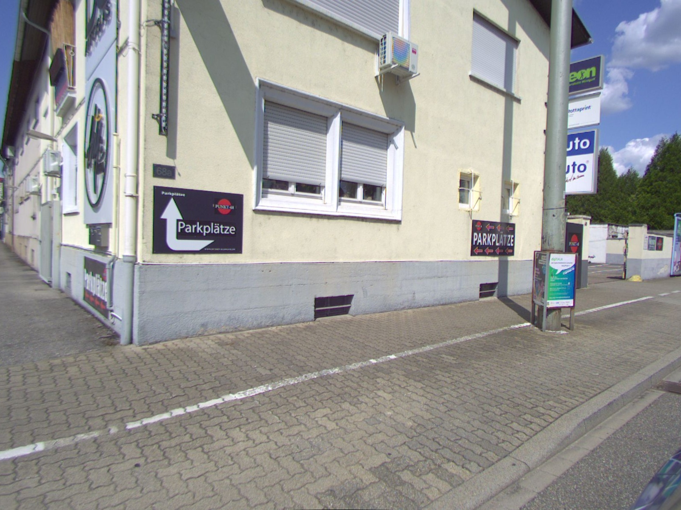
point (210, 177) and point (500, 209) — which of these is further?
point (500, 209)

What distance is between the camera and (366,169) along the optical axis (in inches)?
301

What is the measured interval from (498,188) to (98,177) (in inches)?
332

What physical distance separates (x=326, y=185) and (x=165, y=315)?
3.23 metres

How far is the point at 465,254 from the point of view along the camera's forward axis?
31.0 ft

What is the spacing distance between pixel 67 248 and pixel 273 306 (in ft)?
20.8

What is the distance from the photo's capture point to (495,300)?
9.76 metres

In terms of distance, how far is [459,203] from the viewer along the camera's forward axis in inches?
362

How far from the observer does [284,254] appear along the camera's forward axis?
6432mm

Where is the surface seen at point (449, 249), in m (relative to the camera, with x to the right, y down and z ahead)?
(2.34, -0.11, 9.06)

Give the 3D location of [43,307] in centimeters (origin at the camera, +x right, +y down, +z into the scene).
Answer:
(-546, 92, 783)

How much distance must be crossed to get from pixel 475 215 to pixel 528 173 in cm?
270

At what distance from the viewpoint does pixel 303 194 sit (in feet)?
22.6

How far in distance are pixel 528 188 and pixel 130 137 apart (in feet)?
31.7

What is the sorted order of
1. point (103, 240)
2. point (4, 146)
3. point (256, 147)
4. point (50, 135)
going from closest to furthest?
point (256, 147) < point (103, 240) < point (50, 135) < point (4, 146)

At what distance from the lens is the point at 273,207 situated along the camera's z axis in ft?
20.5

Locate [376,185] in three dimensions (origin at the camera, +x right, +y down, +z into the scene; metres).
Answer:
(0.73, -1.33, 8.37)

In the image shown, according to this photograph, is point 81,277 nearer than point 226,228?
No

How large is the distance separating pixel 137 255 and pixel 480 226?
24.1 ft

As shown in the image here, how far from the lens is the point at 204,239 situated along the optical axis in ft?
18.4

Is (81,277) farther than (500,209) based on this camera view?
No

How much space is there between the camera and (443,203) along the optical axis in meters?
8.86

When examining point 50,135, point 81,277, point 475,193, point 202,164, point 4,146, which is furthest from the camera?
point 4,146
